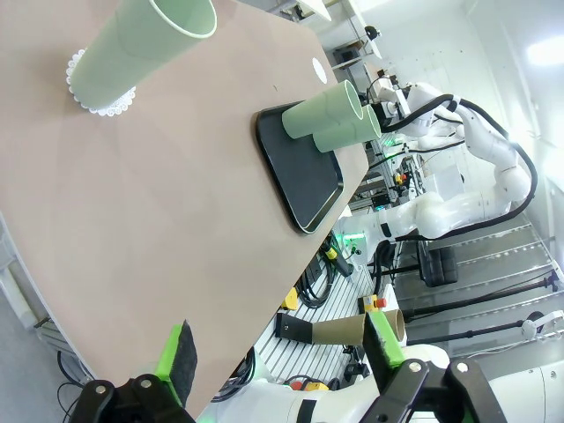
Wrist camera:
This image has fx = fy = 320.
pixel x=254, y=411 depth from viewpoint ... 0.477m
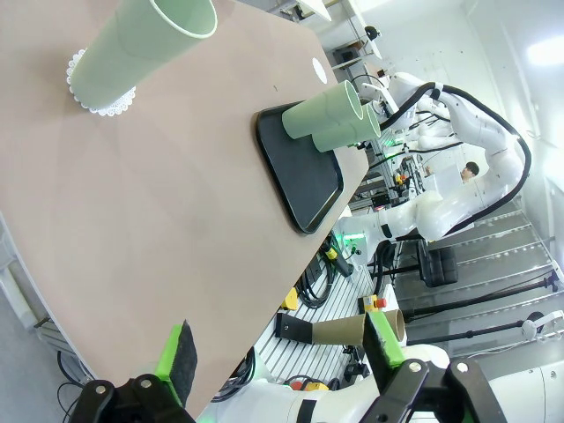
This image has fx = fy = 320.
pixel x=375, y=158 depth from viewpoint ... 2.558m
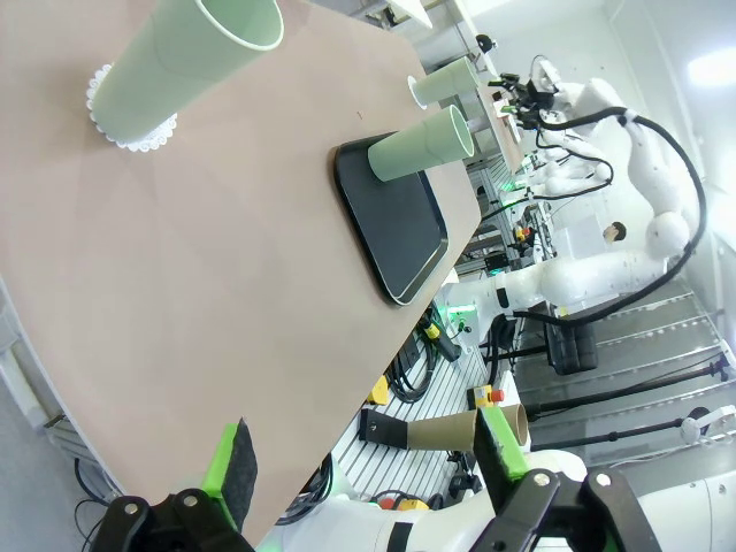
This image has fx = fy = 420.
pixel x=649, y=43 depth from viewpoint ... 2.943m
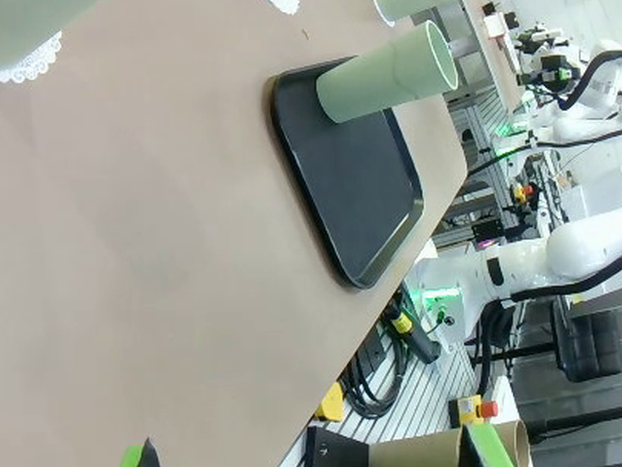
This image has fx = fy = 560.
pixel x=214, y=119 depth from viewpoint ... 0.492m
